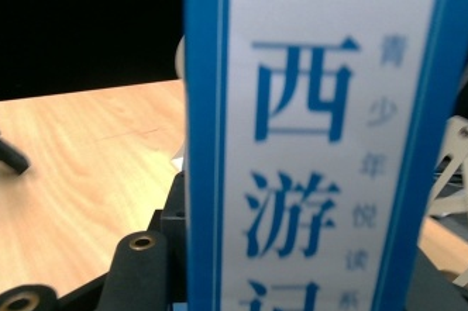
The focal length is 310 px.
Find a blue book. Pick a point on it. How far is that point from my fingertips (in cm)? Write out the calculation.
Where the fingertips would meet: pixel (244, 192), depth ≈ 11.2 cm
Blue book: pixel (323, 76), depth ≈ 4.3 cm
Forward = object depth - fingertip depth = 4.3 - 11.2 = -6.9 cm
Right of the fingertips ≈ 0.6 cm
Down from the fingertips ≈ -2.1 cm
Straight-line distance = √(forward² + right² + down²) = √((-6.9)² + 0.6² + (-2.1)²) = 7.2 cm
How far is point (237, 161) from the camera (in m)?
0.048
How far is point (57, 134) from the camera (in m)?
0.409
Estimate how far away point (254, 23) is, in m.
0.041
